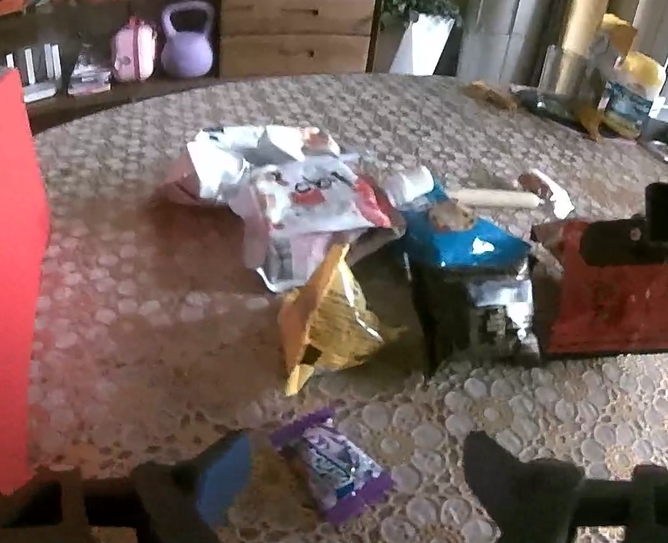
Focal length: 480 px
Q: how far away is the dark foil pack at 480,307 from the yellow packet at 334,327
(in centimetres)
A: That's roughly 6.6 centimetres.
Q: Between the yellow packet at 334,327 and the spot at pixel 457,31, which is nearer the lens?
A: The yellow packet at 334,327 is in front.
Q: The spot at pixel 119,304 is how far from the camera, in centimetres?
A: Roughly 22.7 centimetres from the viewpoint.
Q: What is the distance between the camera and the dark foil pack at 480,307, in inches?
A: Maybe 8.0 inches.
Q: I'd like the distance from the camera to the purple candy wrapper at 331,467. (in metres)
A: That's 0.159 metres.
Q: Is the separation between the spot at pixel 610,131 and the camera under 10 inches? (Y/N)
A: N
